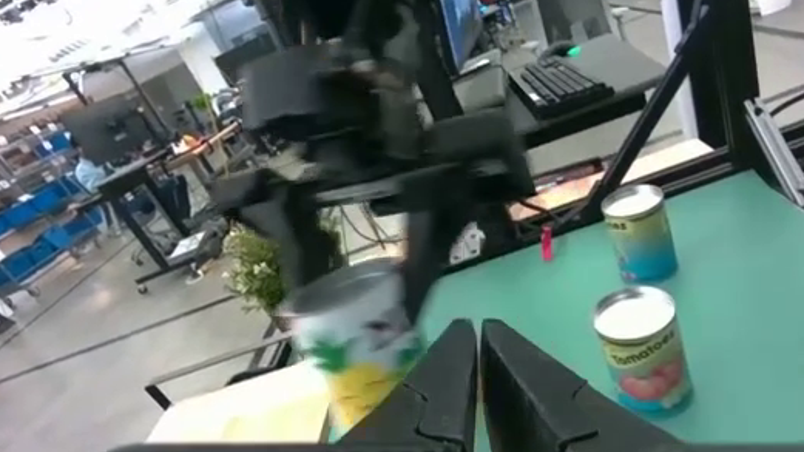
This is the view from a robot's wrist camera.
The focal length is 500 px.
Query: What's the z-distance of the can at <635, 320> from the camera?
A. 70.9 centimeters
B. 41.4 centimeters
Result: B
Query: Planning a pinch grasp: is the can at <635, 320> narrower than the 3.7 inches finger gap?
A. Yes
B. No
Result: A
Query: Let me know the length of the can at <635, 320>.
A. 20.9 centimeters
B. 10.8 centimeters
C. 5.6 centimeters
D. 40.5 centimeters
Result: B
